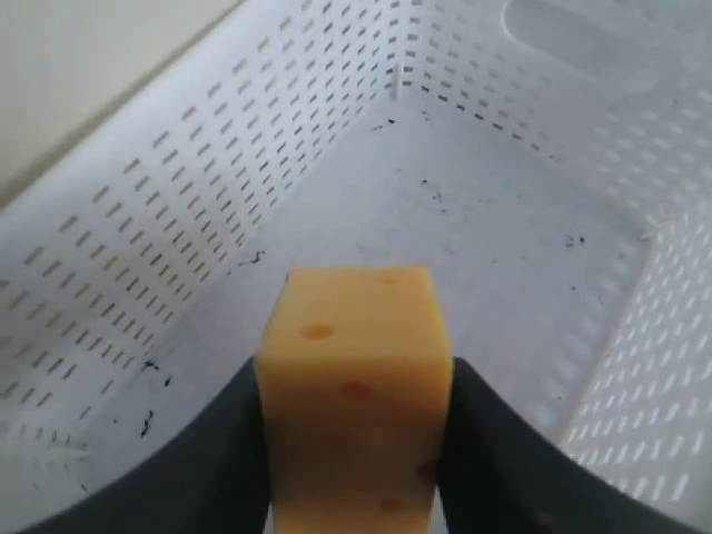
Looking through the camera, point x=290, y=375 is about 92 millimeters away.
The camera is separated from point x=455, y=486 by 99 millimeters.
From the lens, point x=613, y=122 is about 187 millimeters away.
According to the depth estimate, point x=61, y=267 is 138 millimeters from the camera.
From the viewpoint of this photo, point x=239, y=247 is 203 millimeters away.
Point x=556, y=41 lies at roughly 181 millimeters from the camera.
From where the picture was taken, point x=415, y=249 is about 205 millimeters away.
